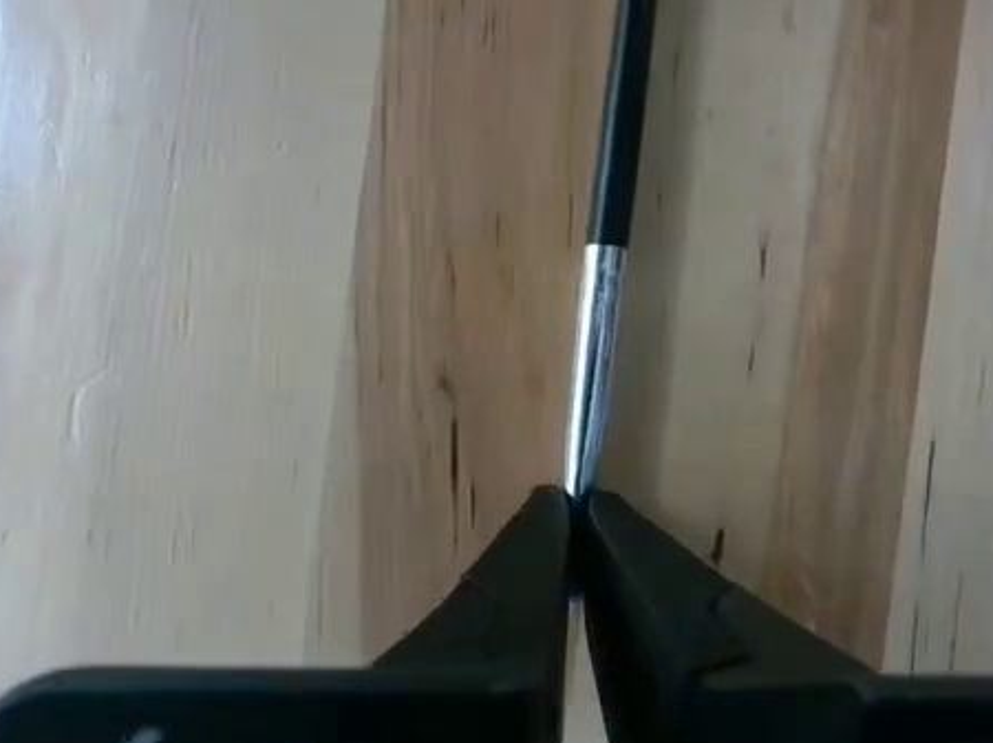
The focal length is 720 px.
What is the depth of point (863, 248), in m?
0.080
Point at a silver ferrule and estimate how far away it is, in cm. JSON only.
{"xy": [599, 294], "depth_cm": 8.5}
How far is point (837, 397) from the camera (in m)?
0.082
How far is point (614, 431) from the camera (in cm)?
8.6
